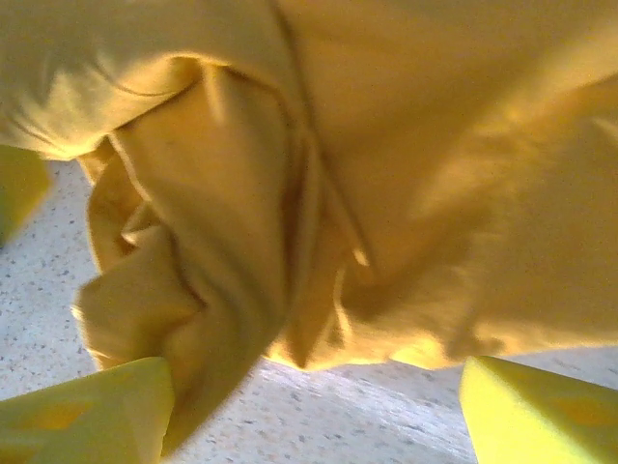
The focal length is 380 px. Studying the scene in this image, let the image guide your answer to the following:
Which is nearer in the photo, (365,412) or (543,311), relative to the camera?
(543,311)

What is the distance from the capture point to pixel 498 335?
0.171m

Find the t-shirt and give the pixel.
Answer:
(386, 145)

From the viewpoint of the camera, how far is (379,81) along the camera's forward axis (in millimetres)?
173

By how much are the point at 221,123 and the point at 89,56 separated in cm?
7.0

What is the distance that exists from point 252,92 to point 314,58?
34 millimetres

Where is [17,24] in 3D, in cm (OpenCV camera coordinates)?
(-14.2, -10.2, 18.2)

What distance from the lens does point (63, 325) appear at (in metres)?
0.258

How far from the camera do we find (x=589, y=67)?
14.5 cm

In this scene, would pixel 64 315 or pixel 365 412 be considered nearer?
pixel 365 412

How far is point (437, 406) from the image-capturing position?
7.71 inches

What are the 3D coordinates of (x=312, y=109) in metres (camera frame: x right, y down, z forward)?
(0.001, -0.060, 0.179)

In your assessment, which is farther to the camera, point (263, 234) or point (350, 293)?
point (350, 293)

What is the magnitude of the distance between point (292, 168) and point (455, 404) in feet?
0.478

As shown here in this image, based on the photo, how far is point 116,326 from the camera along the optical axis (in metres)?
0.111

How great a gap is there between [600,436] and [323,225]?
14.8cm

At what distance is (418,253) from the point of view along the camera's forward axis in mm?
187

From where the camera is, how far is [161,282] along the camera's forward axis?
0.125 metres
